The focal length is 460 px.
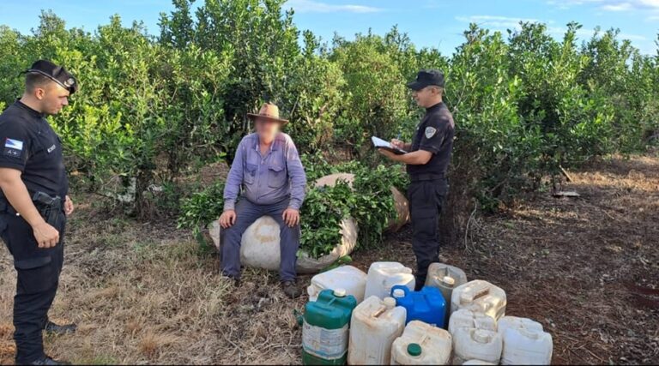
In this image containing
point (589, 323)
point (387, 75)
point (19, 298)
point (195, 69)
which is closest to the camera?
point (19, 298)

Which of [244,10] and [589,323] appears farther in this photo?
[244,10]

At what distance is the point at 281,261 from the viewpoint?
4.17 metres

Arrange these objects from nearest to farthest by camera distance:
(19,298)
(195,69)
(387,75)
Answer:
(19,298) < (195,69) < (387,75)

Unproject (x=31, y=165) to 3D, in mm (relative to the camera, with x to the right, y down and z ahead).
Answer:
(-1893, -114, 2902)

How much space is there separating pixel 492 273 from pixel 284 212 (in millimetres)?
2231

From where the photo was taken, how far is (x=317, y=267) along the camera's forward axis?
439 centimetres

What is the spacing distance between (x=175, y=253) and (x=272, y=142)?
157 centimetres

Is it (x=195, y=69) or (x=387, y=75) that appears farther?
(x=387, y=75)

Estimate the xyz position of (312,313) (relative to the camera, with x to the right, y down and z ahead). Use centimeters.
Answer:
(-11, 84, 295)

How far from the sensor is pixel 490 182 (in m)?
6.25

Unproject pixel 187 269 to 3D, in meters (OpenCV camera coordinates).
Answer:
(-1.37, 0.84, 4.41)

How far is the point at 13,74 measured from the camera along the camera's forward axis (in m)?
9.59

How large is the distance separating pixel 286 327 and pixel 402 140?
9.87 feet

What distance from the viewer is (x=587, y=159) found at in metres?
6.66

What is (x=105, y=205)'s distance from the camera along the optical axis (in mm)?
6289

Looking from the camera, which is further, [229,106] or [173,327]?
[229,106]

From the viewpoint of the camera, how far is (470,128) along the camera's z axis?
500 centimetres

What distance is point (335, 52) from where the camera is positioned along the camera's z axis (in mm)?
12352

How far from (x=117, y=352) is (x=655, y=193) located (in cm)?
865

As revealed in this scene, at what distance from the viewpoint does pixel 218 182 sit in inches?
210

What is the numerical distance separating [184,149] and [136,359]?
3603 millimetres

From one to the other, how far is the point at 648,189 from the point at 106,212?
911 cm
